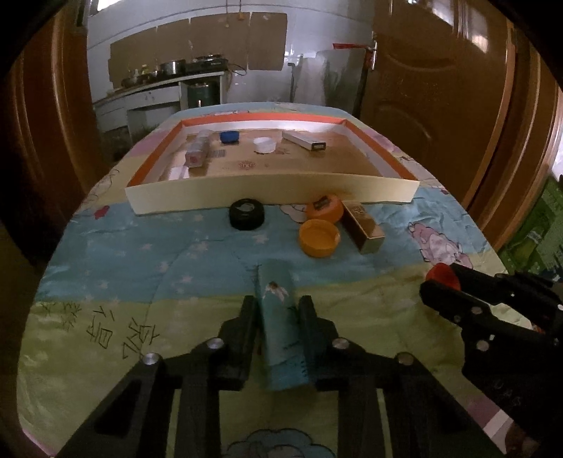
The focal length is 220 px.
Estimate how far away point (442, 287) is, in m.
0.106
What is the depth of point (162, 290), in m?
0.128
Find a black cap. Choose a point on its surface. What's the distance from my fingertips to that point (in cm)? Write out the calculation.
Where the fingertips would meet: pixel (278, 302), depth ≈ 13.1 cm
Black cap: pixel (247, 212), depth ≈ 17.0 cm
Forward = object depth - fingertip depth = 17.0 - 13.1 = 3.9 cm
Right of the fingertips ≈ -2.5 cm
Down from the fingertips ≈ -6.2 cm
Distance = √(forward² + right² + down²) = √(3.9² + (-2.5)² + (-6.2)²) = 7.7 cm
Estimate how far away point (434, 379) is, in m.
0.050
